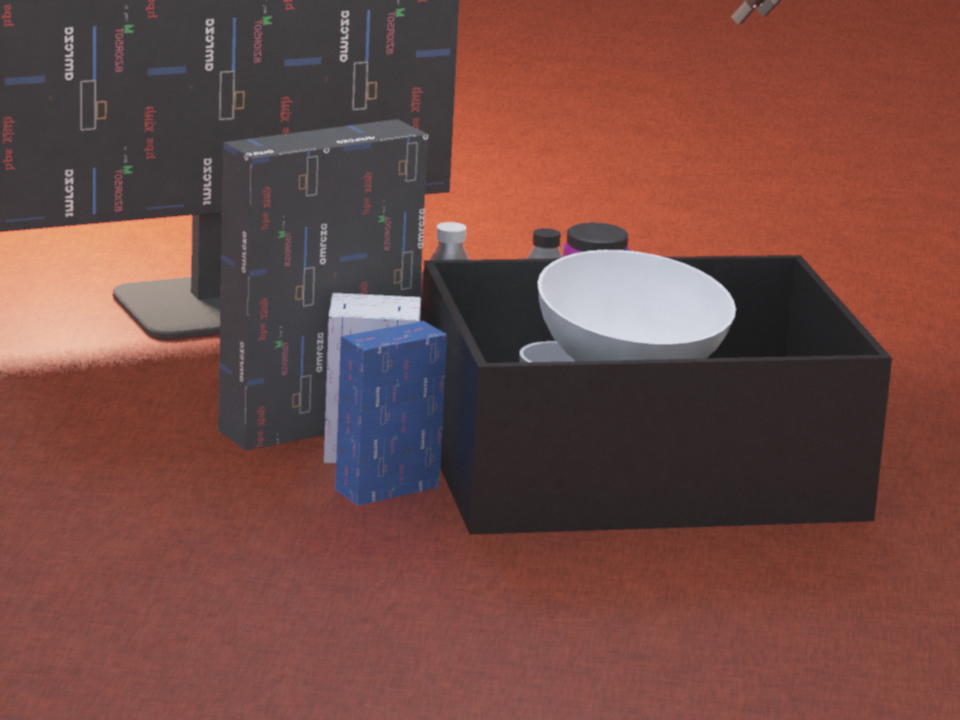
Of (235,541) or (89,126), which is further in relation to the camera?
(89,126)

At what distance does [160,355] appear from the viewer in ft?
10.090

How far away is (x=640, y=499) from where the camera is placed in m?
2.700

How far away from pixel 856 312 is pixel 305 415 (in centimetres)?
77.2

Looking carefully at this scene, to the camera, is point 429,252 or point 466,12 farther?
point 466,12

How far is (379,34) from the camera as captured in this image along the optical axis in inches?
125.36

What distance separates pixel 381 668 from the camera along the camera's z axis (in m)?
2.415

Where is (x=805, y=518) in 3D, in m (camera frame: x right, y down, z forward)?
(0.314, 0.153, 2.741)

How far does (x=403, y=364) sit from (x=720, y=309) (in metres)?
0.342

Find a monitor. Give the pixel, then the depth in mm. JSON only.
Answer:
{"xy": [189, 89], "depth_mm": 3112}

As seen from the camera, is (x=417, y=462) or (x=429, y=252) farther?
(x=429, y=252)

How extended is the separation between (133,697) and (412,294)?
683 mm

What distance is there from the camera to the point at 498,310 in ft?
9.577

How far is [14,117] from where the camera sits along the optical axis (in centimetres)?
303.9

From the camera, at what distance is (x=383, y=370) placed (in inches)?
106.00

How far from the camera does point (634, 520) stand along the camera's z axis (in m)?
2.707

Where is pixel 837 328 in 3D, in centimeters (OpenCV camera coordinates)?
(35.6, -3.1, 282.8)

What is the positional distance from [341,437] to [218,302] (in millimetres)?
524
